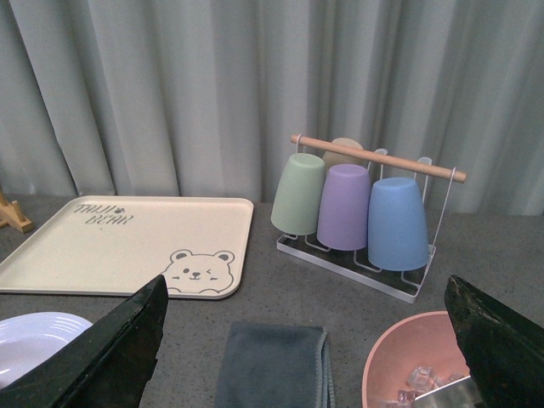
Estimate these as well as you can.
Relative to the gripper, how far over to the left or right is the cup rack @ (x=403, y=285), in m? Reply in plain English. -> Measured left/right from the fingertips, the cup rack @ (x=403, y=285) sits 0.180 metres right.
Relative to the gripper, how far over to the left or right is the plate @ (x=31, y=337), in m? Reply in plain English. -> Measured left/right from the fingertips, the plate @ (x=31, y=337) sits 0.286 metres left.
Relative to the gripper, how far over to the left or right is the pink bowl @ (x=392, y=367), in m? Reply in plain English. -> Measured left/right from the fingertips, the pink bowl @ (x=392, y=367) sits 0.105 metres right.
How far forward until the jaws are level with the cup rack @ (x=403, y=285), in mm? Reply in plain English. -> The along-axis distance from the fingertips to the cup rack @ (x=403, y=285) works out to 291 millimetres.
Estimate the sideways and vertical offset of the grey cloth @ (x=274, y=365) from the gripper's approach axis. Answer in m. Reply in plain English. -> In the gripper's own frame, pointing the fingers straight at the grey cloth @ (x=274, y=365) calls for a shift of 0.006 metres left and 0.271 metres down.
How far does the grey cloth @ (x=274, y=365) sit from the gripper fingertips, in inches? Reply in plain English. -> The grey cloth @ (x=274, y=365) is located 12.4 inches from the end effector's fingertips.
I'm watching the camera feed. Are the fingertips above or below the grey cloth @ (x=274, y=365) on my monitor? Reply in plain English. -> In the image, the fingertips are above the grey cloth @ (x=274, y=365).
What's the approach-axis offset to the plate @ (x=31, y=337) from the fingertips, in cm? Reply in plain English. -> Along the tool axis, the plate @ (x=31, y=337) sits beyond the tool tip by 18.2 centimetres.
